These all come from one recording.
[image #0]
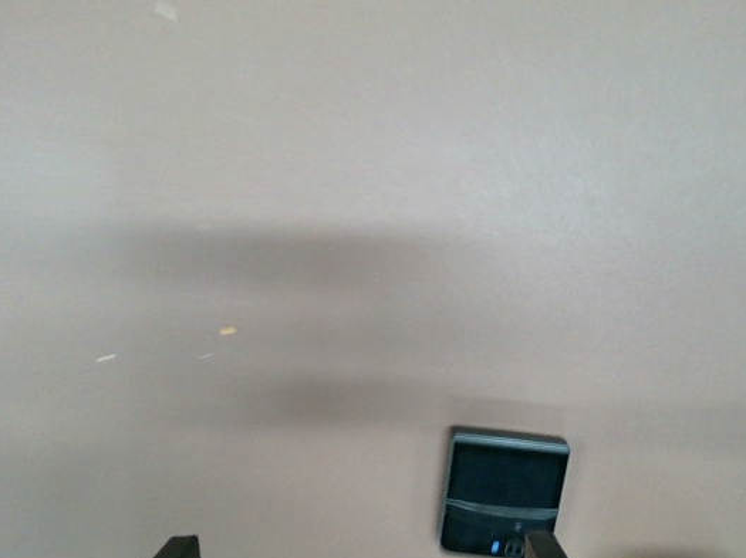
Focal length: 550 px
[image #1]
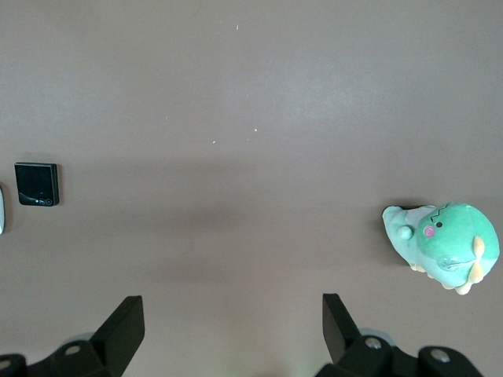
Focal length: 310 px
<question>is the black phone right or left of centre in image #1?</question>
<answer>left</answer>
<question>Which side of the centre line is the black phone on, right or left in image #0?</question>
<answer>right</answer>
